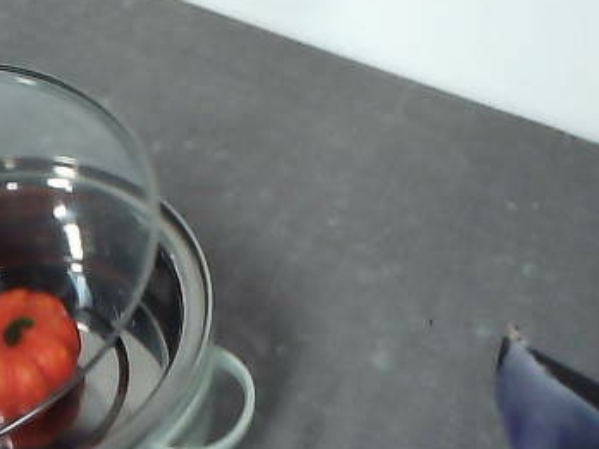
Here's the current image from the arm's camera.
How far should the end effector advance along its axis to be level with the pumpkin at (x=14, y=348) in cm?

The pumpkin at (x=14, y=348) is 28.0 centimeters ahead.

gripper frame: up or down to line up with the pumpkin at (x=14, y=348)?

The gripper should go down.

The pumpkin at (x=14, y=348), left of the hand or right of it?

Hmm, left.

